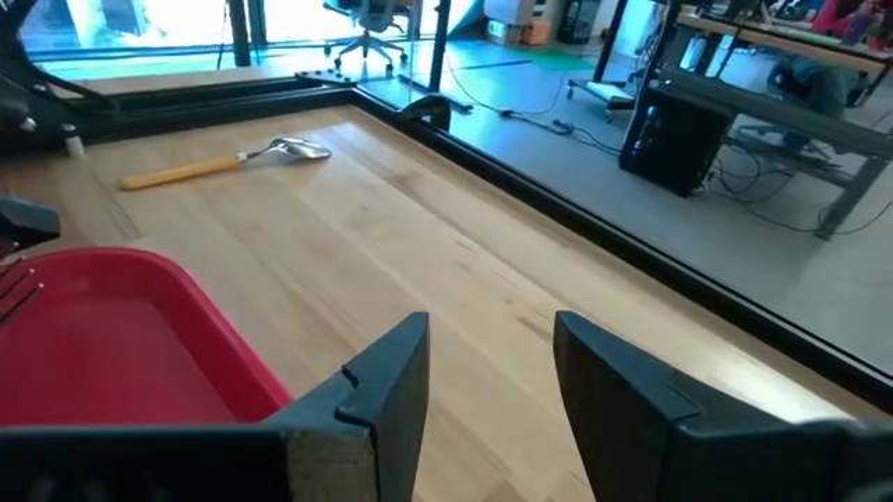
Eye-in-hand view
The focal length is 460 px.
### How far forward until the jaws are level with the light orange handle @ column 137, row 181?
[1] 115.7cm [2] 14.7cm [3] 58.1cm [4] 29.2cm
4

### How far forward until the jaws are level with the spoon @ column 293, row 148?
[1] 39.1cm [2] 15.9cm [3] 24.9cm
1

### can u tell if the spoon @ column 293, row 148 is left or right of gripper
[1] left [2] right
1

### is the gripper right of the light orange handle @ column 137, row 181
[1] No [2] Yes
2

